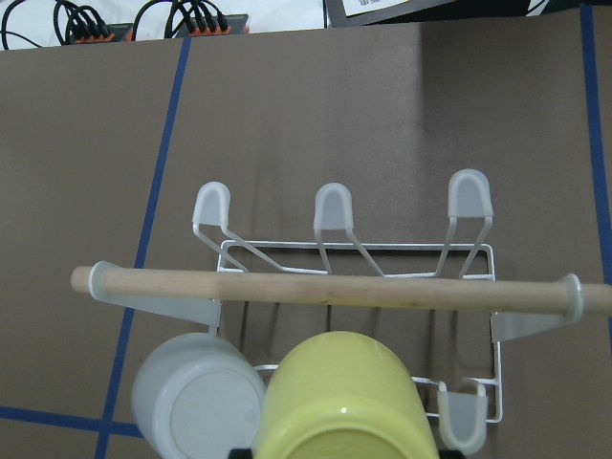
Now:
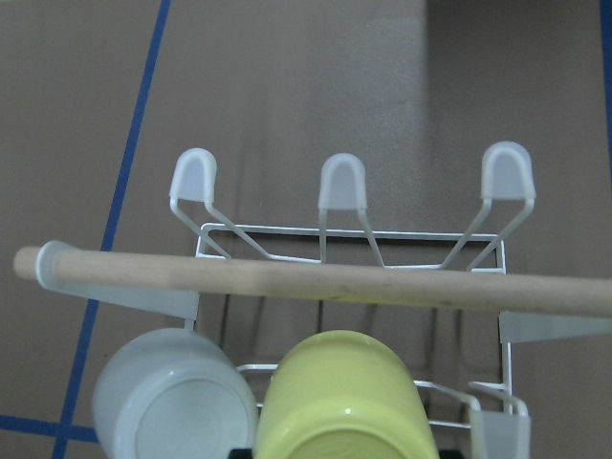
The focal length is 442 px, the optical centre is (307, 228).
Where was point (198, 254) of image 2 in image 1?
[219, 268]
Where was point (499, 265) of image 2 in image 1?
[489, 271]
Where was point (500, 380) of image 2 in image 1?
[492, 375]
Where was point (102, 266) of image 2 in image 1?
[141, 281]
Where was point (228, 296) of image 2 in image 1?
[246, 304]
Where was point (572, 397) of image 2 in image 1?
[559, 390]
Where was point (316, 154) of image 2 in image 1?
[323, 175]
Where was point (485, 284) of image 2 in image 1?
[444, 288]
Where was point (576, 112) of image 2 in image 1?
[559, 128]
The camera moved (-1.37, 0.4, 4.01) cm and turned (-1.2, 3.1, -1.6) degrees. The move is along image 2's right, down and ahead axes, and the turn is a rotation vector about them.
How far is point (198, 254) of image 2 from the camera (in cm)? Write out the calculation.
Match in image 1: (219, 268)
Lens distortion: small
With the camera's turn undone = (219, 268) rotated by (1.2, -3.1, 1.6) degrees = (193, 256)
Shift in x = 193 - 198 = -5 px, too small to triangulate
Depth by eye ≈ 34.8 cm
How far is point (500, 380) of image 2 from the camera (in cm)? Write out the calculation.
Match in image 1: (492, 375)
Lens distortion: small
With the camera's turn undone = (492, 375) rotated by (1.2, -3.1, 1.6) degrees = (459, 367)
Shift in x = 459 - 500 = -41 px
Pixels from centre = 459 - 307 = 152 px
Depth = (focal length · move right - pixels from centre · move ahead) / shift = (442 · (-1.37) - 152 · 4.01) / (-41) = (-605.54 - 609.52) / (-41) = -1215.06 / (-41) = 29.6 cm
